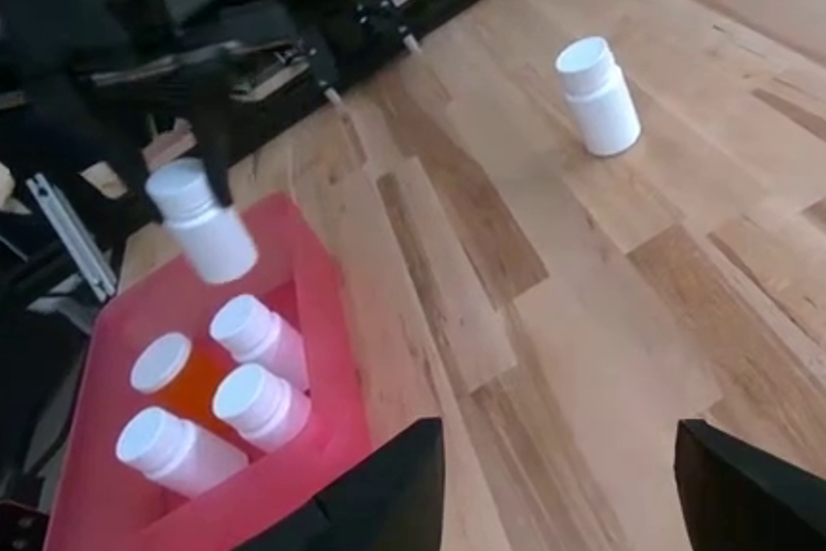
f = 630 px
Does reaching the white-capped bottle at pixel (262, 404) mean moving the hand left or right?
left

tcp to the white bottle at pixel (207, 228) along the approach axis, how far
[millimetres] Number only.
275

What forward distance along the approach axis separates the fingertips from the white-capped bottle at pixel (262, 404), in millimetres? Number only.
212

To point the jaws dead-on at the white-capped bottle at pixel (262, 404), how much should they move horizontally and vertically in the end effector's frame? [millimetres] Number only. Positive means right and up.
[-145, -101]

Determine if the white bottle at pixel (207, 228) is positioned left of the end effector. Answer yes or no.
yes

